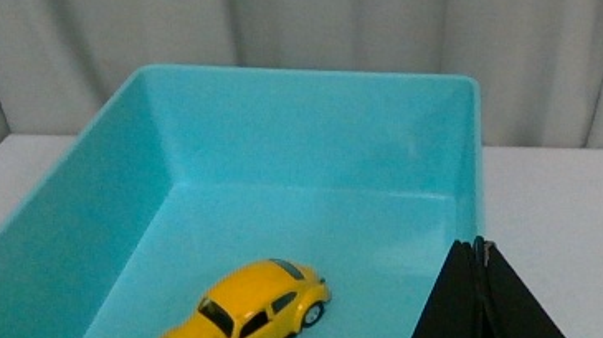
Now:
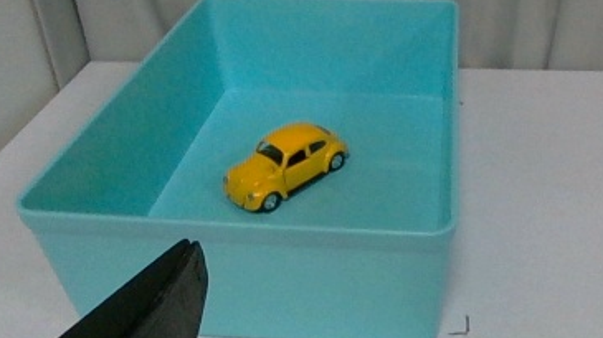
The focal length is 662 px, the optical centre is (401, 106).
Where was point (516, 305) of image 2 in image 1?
out of view
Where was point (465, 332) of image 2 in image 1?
out of view
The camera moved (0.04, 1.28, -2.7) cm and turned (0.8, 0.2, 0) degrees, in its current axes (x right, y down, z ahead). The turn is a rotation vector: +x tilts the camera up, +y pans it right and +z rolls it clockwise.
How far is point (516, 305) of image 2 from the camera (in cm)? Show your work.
Same point in image 1: out of view, so can't triangulate
Depth ≈ 42.7 cm
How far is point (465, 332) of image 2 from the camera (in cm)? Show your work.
Same point in image 1: out of view, so can't triangulate
Depth ≈ 40.9 cm
